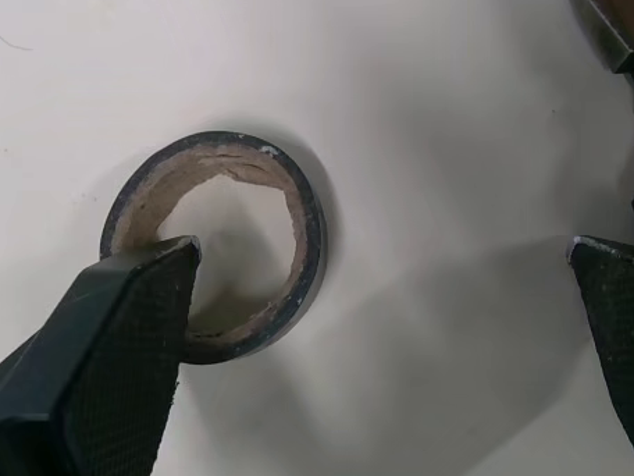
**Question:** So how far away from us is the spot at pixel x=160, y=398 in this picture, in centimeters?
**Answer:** 8.3 cm.

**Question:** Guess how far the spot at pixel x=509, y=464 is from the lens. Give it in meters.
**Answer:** 0.095 m.

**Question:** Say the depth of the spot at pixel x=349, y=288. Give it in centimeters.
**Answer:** 10.2 cm.

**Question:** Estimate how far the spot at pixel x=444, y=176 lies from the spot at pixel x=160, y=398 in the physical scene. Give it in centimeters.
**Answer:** 6.3 cm.

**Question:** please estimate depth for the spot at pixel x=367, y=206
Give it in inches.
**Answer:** 4.1 in.

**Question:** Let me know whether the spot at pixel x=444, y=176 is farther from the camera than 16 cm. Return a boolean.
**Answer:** False

